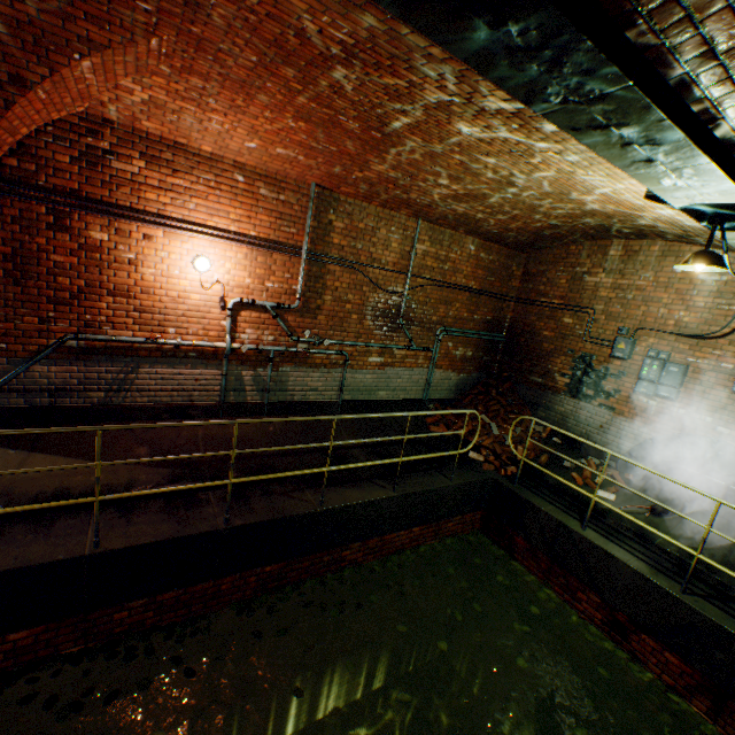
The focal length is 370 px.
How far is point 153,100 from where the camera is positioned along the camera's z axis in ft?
13.6

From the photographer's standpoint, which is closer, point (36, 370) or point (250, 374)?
point (36, 370)

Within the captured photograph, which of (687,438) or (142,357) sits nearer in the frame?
(142,357)

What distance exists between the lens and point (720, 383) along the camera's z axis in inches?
235

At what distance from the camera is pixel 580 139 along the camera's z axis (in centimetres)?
263

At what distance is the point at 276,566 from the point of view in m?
4.95

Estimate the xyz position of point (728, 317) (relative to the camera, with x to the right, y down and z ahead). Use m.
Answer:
(5.82, -0.81, 5.93)

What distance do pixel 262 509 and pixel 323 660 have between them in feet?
10.6

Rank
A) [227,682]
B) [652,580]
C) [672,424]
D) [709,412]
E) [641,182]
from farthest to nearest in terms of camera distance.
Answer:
1. [672,424]
2. [709,412]
3. [227,682]
4. [652,580]
5. [641,182]

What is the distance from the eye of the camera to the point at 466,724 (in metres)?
6.86

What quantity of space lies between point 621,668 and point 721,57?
22.3 ft

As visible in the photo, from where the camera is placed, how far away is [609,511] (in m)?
6.09

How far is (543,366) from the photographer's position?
337 inches

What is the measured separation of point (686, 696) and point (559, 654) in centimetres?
164

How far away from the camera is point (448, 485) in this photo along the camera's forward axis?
20.6ft

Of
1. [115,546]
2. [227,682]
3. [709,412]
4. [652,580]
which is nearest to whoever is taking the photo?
[115,546]

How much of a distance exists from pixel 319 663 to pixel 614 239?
9.41 m

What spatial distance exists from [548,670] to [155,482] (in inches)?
264

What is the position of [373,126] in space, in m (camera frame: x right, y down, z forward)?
(0.07, -2.73, 4.18)

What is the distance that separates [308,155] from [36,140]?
3.17 metres

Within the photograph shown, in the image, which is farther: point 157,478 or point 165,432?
point 165,432

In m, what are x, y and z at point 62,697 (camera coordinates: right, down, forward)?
(-3.28, 3.55, 3.96)

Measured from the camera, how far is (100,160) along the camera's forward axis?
182 inches
